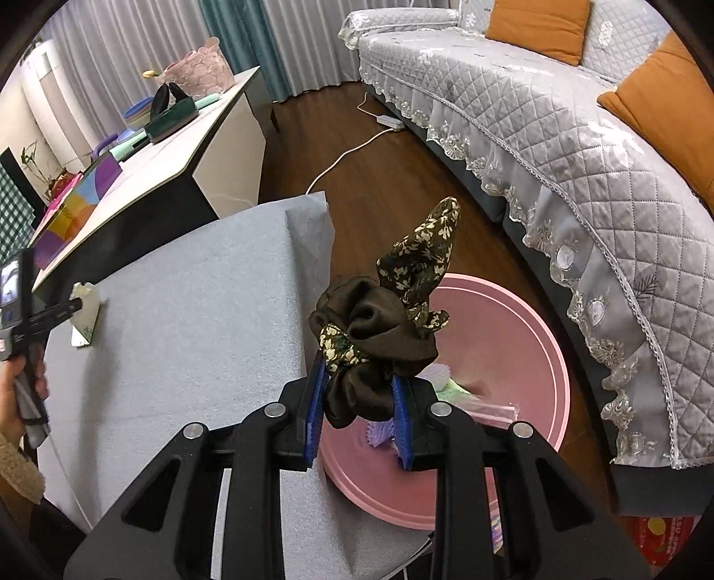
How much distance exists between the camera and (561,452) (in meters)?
0.34

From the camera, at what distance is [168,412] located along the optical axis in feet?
0.68

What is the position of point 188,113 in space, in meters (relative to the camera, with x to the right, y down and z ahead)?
(-0.385, -0.414, 0.439)

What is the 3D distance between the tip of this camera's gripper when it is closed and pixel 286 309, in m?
0.14

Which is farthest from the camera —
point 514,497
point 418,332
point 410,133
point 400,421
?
point 410,133

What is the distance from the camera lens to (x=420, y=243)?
0.337 feet

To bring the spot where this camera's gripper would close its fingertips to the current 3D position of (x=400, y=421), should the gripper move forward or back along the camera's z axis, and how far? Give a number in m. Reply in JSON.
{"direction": "back", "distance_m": 0.052}

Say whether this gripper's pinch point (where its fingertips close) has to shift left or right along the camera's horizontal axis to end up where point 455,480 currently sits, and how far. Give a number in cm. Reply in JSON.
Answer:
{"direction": "right", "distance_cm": 2.1}

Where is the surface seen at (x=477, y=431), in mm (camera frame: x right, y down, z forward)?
(34, 39, 64)

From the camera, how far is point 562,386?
0.629 ft

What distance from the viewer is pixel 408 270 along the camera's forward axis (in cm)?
10.9

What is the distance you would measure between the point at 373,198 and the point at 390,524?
0.78 metres

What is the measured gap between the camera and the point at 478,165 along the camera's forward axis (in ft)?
1.70

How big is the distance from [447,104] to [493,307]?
54.9cm

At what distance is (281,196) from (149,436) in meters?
0.84

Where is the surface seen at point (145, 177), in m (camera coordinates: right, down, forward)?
(-0.338, -0.186, 0.313)

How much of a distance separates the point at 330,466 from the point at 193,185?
1.200ft

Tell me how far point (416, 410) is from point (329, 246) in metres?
0.38

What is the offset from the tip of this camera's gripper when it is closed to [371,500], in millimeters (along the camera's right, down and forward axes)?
(11, 138, 53)

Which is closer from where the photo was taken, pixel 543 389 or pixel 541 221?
pixel 543 389

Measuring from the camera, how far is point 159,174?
11.61 inches

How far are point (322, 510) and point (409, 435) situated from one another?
0.14 m

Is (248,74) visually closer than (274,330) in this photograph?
No

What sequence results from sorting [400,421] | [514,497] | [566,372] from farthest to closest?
1. [566,372]
2. [400,421]
3. [514,497]

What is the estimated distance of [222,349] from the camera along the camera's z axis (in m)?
0.23

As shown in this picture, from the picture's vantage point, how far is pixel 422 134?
0.80 meters

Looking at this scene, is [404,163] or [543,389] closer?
[543,389]
